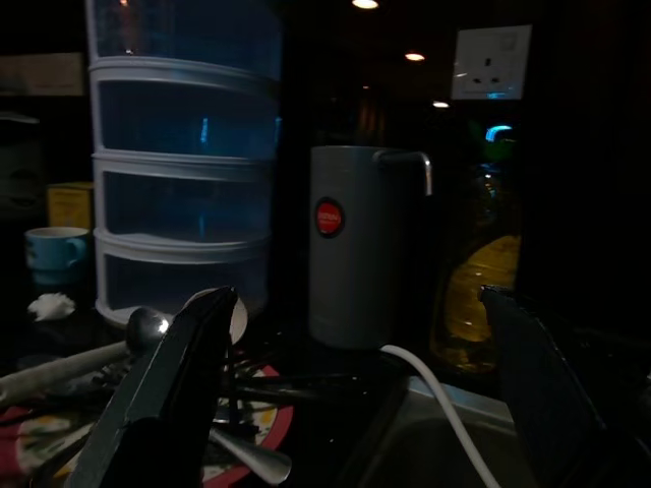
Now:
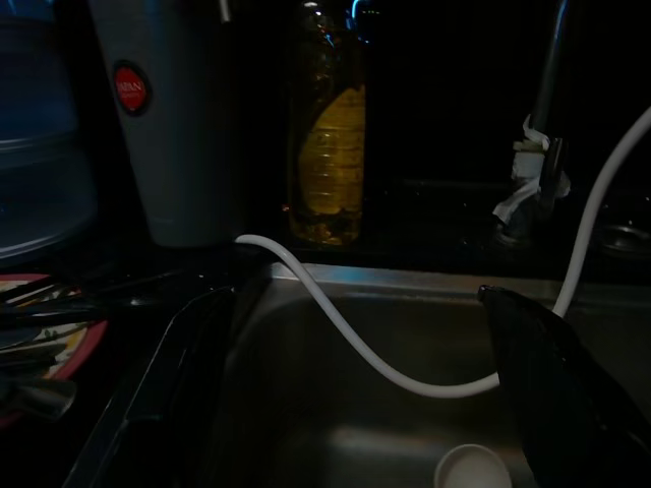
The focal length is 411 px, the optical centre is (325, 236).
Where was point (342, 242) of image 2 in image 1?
[478, 370]
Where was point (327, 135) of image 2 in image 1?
[478, 273]
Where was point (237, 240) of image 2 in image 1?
[383, 349]
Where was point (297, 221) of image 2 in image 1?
[437, 340]
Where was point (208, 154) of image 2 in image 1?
[375, 274]
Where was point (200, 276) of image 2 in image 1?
[354, 378]
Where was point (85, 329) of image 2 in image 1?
[276, 410]
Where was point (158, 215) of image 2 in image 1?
[322, 315]
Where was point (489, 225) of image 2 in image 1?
[639, 384]
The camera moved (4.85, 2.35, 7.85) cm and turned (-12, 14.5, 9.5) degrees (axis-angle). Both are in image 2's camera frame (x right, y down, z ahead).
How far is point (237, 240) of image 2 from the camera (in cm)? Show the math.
In image 1: (383, 349)
Lens distortion: small
Corrected for the turn = (383, 349) rotated by (12, -14.5, -9.5) degrees = (288, 258)
Shift in x = 288 - 237 = 51 px
Pixels from centre = 288 - 325 = -37 px
Depth = (focal length · move right - pixels from centre · move ahead) / shift = (411 · 4.85 - (-37) · 7.85) / 51 = (1993.35 - (-290.45)) / 51 = 2283.8 / 51 = 44.8 cm
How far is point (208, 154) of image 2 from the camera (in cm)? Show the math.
In image 1: (375, 274)
Lens distortion: small
Corrected for the turn = (375, 274) rotated by (12, -14.5, -9.5) degrees = (269, 187)
Shift in x = 269 - 208 = 61 px
Pixels from centre = 269 - 325 = -56 px
Depth = (focal length · move right - pixels from centre · move ahead) / shift = (411 · 4.85 - (-56) · 7.85) / 61 = (1993.35 - (-439.6)) / 61 = 2432.95 / 61 = 39.9 cm
